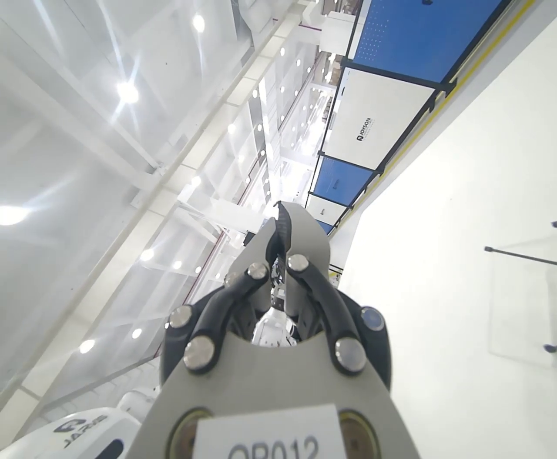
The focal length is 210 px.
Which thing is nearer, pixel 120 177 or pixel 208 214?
pixel 120 177

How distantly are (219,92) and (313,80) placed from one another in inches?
180.40

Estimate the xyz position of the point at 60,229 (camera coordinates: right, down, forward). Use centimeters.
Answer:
(-502.1, 23.6, 437.2)

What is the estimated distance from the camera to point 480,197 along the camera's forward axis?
0.917 ft

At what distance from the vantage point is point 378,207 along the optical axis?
70.0cm

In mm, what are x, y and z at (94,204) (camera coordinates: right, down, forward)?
(-4712, -367, 4868)

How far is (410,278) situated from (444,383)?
17.2cm

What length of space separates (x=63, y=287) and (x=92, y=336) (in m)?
1.52

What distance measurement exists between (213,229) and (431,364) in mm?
8767

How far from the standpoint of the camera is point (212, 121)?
22.803 feet

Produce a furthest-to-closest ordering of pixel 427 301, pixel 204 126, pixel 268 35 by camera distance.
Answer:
pixel 268 35
pixel 204 126
pixel 427 301

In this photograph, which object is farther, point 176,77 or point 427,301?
point 176,77

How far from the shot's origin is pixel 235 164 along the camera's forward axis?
8.40m

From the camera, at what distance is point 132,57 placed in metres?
4.72

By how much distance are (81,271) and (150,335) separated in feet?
11.72

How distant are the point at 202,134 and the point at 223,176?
1732 mm

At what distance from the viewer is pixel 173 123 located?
244.55 inches

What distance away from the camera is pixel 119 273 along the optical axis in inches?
205.98

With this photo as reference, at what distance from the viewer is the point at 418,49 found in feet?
5.74

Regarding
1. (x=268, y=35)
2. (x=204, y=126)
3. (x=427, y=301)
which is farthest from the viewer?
(x=268, y=35)

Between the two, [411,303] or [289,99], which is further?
[289,99]

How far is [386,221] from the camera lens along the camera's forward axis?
58.4cm

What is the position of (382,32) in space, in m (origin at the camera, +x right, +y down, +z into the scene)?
(0.905, -1.664, 1.741)
